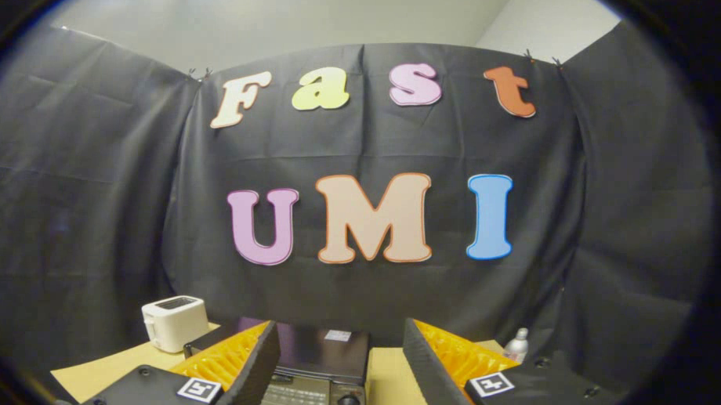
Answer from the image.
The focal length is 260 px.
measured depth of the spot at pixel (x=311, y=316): 782 millimeters
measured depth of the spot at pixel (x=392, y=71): 878 millimeters
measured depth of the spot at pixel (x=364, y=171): 818 millimeters
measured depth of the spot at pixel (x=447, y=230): 760 millimeters
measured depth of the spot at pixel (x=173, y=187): 919 millimeters
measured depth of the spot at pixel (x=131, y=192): 719 millimeters
